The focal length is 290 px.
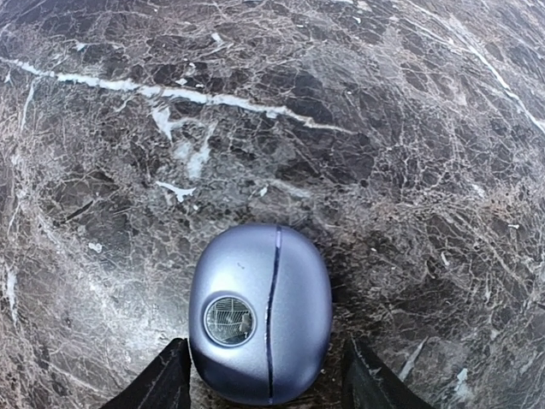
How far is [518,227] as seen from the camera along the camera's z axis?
0.12 m

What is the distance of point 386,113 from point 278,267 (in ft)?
0.30

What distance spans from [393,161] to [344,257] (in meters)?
0.05

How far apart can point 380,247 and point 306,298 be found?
45 mm

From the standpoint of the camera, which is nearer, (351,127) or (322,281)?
(322,281)

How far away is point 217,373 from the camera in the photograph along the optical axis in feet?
0.26

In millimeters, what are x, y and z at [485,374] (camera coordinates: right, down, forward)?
(103, 81, 99)

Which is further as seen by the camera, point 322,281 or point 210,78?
point 210,78

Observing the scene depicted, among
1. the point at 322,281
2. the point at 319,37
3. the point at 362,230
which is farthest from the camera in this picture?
the point at 319,37

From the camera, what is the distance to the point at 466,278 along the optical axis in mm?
110

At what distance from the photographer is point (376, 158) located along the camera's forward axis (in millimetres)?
123

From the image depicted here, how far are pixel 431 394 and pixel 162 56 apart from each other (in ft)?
0.70

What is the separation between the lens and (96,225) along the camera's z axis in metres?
0.12

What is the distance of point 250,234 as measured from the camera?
0.301 feet

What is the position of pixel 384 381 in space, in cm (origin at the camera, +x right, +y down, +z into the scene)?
(3.0, 4.6, 6.4)

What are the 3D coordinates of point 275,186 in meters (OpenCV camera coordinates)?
(0.001, -0.007, 0.120)

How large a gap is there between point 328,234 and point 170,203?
0.07 m

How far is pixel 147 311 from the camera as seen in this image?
0.11m

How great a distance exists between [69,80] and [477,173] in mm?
231

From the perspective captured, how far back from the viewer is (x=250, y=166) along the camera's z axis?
122 mm

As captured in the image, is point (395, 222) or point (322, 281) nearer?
point (322, 281)

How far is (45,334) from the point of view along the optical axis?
103 mm

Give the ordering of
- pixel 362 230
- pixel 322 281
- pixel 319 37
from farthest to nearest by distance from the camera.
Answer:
1. pixel 319 37
2. pixel 362 230
3. pixel 322 281
